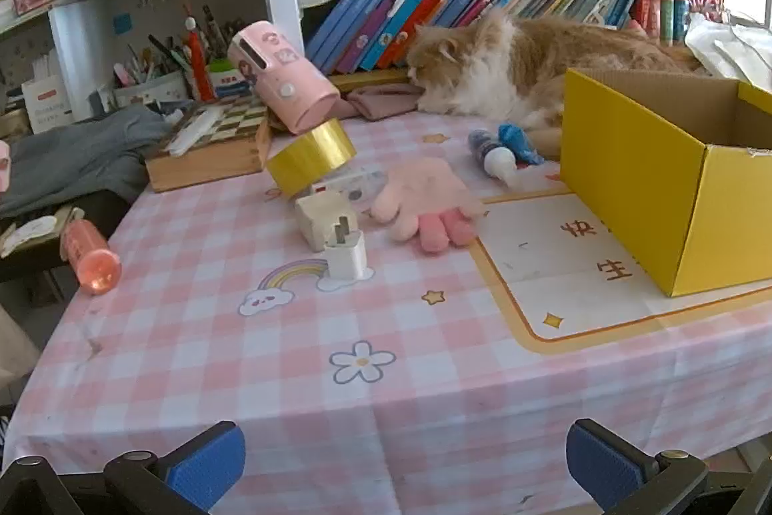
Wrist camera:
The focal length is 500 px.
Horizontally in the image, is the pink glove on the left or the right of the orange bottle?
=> right
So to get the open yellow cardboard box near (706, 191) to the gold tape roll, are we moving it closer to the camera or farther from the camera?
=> farther
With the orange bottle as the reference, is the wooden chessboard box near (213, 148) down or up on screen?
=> up
